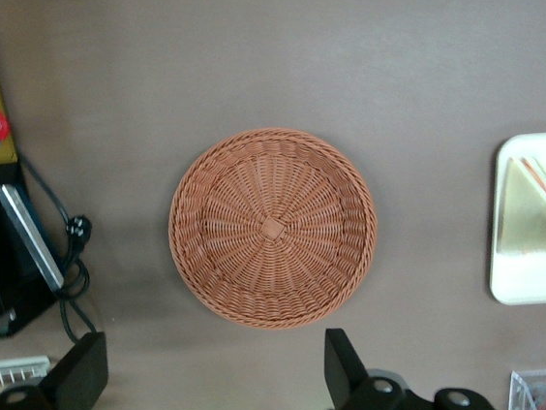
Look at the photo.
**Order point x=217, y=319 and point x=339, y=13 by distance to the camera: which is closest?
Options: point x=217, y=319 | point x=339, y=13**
point x=339, y=13

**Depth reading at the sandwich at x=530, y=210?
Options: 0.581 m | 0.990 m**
0.581 m

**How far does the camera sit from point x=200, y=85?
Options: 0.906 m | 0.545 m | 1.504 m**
0.545 m

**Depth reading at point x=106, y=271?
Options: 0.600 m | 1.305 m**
0.600 m

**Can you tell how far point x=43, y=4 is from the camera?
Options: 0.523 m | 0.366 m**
0.523 m

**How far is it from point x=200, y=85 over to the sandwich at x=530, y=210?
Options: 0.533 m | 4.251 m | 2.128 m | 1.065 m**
0.533 m

